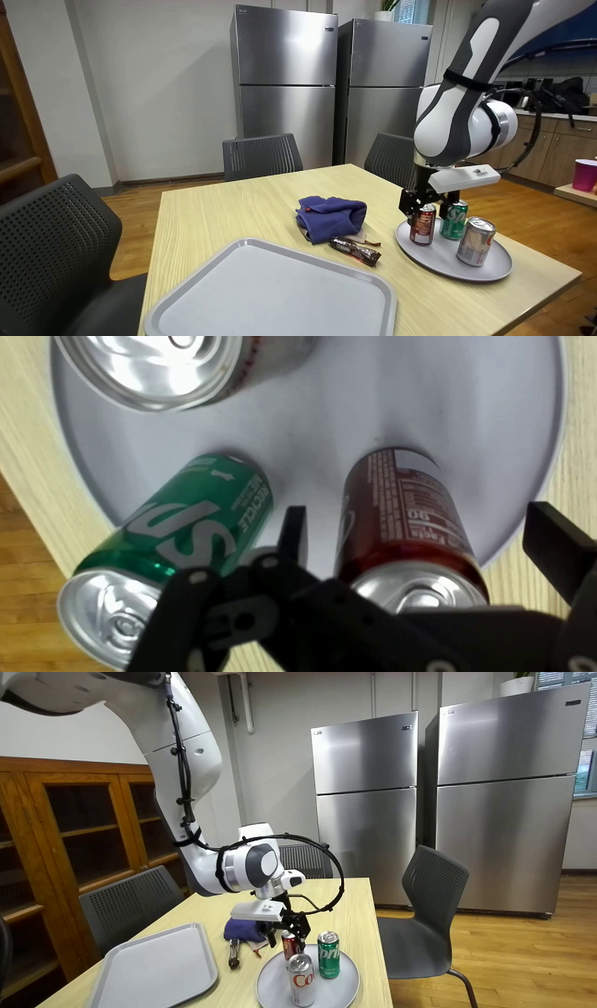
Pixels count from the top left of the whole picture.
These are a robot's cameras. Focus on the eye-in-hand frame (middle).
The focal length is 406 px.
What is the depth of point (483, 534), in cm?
23.3
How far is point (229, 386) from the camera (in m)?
0.114
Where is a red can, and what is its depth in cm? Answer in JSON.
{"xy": [405, 517], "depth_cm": 15.5}
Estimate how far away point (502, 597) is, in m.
0.256
